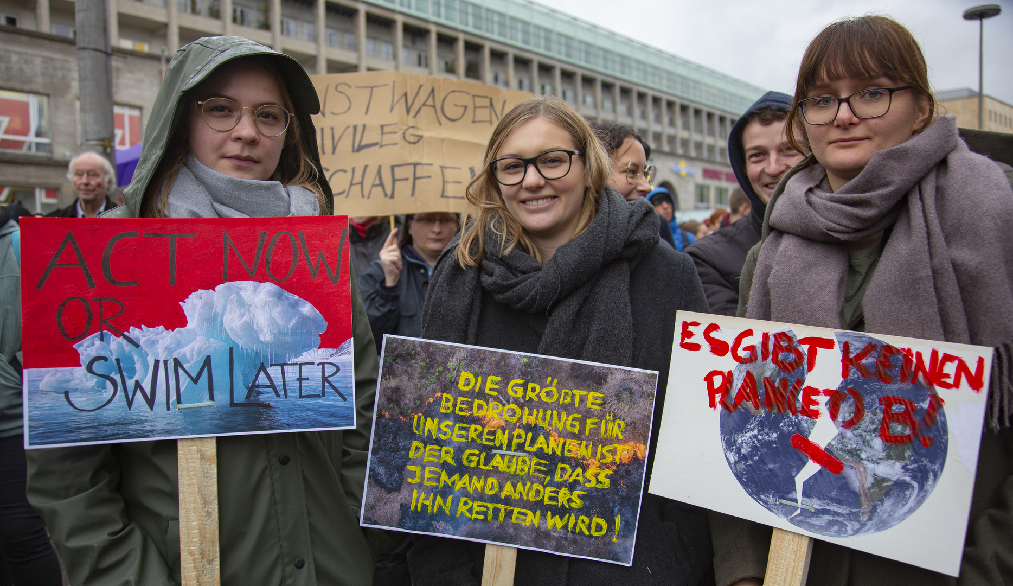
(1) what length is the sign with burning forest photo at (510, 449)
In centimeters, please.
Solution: 37.5 cm
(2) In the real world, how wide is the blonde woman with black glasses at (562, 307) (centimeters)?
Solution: 43.5 cm
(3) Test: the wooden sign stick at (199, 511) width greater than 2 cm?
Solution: yes
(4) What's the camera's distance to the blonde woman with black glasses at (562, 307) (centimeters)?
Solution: 103.6 cm
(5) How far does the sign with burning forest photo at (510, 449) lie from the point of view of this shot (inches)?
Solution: 37.7 in
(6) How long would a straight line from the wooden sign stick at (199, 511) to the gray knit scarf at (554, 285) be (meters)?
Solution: 0.568 m
